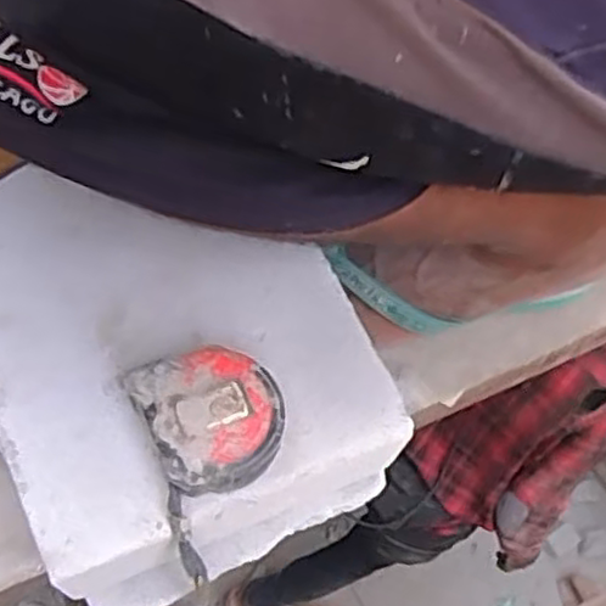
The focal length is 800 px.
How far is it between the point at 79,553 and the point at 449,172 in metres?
0.237

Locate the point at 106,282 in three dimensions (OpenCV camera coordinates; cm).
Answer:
(-10.7, -1.0, 43.3)

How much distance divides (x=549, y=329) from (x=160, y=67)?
0.424 m

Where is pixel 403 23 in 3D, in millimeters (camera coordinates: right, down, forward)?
(30, -86, 274)

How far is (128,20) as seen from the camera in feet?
0.852

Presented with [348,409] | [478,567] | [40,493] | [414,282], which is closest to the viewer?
[40,493]

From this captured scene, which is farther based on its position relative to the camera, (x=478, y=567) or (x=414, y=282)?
(x=478, y=567)

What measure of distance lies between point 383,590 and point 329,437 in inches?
78.87

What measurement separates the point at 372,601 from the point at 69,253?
6.611ft

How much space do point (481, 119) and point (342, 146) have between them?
0.171 feet

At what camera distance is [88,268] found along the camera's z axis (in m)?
0.437

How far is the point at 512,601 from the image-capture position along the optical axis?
94.04 inches

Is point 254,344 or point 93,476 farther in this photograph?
point 254,344

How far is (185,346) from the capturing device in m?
0.419

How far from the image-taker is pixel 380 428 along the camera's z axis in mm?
413

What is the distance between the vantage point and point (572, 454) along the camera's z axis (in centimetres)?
135.2

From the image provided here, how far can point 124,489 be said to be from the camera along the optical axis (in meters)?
0.383

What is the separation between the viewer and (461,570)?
2.391 m

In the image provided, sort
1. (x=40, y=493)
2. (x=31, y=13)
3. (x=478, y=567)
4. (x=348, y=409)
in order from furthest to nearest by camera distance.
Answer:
(x=478, y=567) → (x=348, y=409) → (x=40, y=493) → (x=31, y=13)

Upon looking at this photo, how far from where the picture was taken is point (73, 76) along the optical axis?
0.271 metres

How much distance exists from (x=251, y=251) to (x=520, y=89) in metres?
0.178

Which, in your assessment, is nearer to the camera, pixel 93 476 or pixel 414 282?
pixel 93 476

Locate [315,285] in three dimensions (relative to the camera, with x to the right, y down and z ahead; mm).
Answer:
(6, -8, 446)
